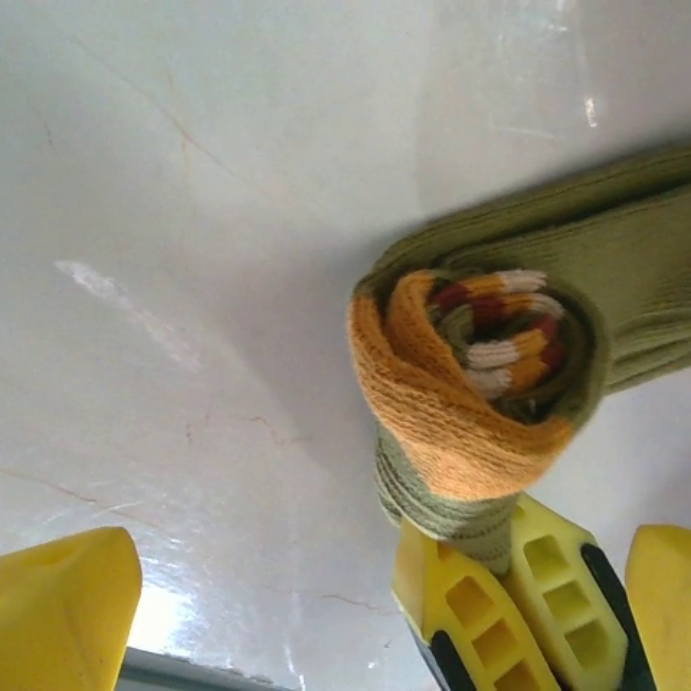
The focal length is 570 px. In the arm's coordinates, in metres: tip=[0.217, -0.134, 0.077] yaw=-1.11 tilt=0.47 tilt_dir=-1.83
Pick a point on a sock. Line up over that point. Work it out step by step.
Sock: pixel (487, 375)
Where the gripper would land: (288, 329)
Offset right in the picture ≈ 0.034 m
Offset up in the picture ≈ 0.007 m (measured parallel to the ground, though from here the point appears below the landing spot)
Picture right, in the arm's axes = (cos(yaw), sin(yaw)) = (cos(-1.11), sin(-1.11)) = (0.445, -0.896)
Picture up, in the arm's axes = (-sin(yaw), cos(yaw)) = (0.896, 0.445)
Move = offset right · picture right + offset up · picture up = 0.034 · (0.445, -0.896) + 0.007 · (0.896, 0.445) = (0.021, -0.027) m
Goal = tip + move = (0.217, -0.134) + (0.021, -0.027) = (0.238, -0.161) m
Length of the move = √(0.021² + (-0.027)²) = 0.034 m
Already lined up (within 0.02 m)? 0.034 ≥ 0.02, so no
